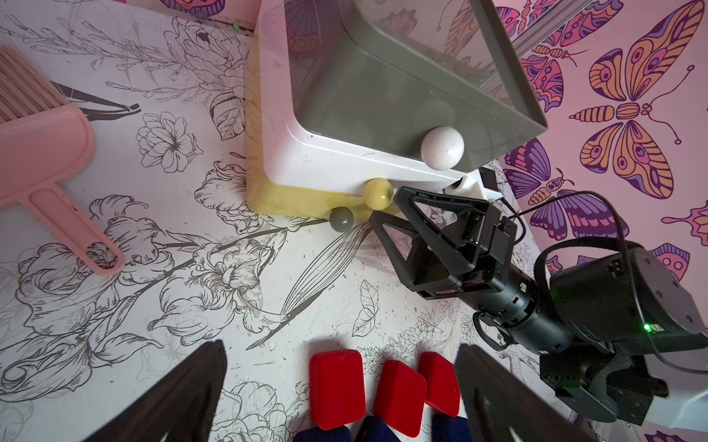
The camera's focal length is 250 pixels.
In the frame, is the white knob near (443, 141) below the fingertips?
No
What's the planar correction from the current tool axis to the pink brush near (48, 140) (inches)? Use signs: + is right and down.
(-9.4, -1.9)
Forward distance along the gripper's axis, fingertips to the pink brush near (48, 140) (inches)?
5.6
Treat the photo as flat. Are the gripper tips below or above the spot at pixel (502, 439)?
Above
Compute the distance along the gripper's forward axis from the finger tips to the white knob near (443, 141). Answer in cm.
11.3
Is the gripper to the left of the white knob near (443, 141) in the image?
Yes
